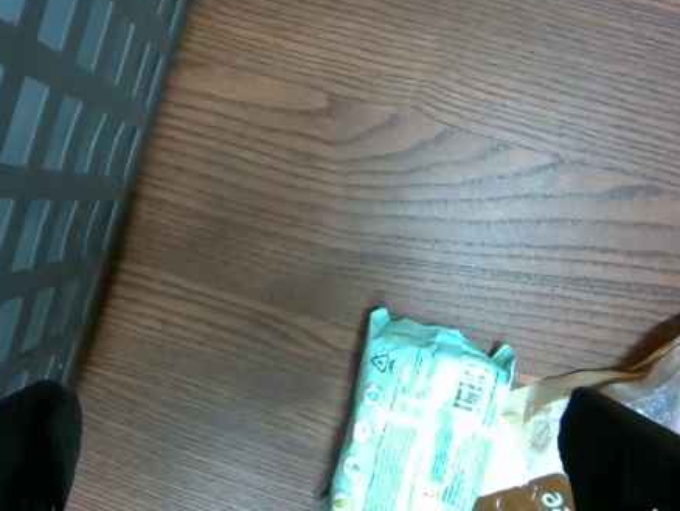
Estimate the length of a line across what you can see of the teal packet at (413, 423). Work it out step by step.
Physical size ≈ 7.0 cm
Edge pixels: (354, 408), (489, 442)
Size in pixels = sqrt((489 - 354)^2 + (442 - 408)^2) = 139 px
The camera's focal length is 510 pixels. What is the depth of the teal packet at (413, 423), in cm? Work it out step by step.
Depth = focal length * physical size / size in pixels = 510 * 7.0 / 139 = 25.7 cm
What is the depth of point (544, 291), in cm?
27.5
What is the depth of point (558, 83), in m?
0.272
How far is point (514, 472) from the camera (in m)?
0.258
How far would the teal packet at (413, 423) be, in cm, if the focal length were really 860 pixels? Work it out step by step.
Depth = focal length * physical size / size in pixels = 860 * 7.0 / 139 = 43.3 cm
